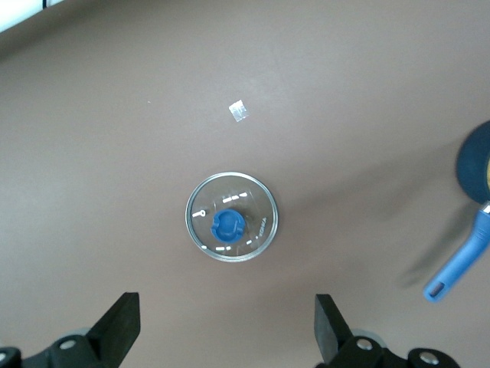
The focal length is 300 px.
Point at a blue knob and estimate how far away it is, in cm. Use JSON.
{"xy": [228, 222], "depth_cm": 50.9}
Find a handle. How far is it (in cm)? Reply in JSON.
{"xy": [475, 245], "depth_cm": 44.3}
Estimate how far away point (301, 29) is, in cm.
48.7
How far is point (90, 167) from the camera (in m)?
0.56
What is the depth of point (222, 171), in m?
0.54
